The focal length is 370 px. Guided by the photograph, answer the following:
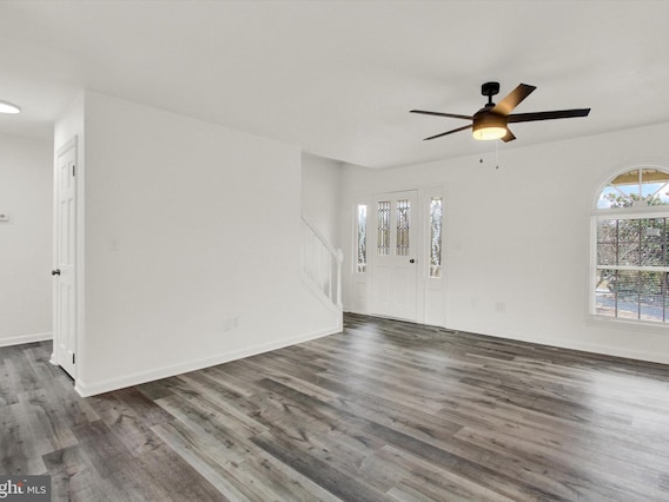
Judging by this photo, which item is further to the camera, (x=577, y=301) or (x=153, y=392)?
(x=577, y=301)

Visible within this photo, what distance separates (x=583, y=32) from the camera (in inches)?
89.3

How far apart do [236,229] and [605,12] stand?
365cm

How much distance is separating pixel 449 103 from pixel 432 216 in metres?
2.74

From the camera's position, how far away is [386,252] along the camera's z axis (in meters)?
6.57

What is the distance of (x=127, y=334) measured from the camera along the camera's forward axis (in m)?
3.45

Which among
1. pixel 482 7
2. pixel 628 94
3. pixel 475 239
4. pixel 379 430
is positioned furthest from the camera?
pixel 475 239

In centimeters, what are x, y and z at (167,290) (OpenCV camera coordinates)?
(-164, 39, 373)

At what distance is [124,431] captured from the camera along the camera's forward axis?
2593 mm

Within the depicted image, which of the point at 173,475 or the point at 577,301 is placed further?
the point at 577,301

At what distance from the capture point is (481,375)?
3.69m

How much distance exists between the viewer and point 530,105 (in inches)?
135

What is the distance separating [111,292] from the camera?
3369 millimetres

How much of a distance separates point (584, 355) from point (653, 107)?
2.77m

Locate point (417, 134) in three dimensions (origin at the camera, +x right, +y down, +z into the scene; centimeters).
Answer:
(100, -140, 444)

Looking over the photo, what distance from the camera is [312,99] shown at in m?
3.42

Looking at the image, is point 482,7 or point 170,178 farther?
point 170,178

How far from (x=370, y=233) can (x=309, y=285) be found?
2.11 m

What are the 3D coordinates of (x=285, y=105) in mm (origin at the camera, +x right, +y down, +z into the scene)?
(-461, -1385, 3550)

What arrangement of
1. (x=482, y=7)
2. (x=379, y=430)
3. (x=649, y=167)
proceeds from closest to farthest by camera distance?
(x=482, y=7) < (x=379, y=430) < (x=649, y=167)

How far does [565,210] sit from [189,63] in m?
4.55

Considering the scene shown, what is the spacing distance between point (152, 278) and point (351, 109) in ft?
8.31

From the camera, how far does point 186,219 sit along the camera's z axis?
3.88m
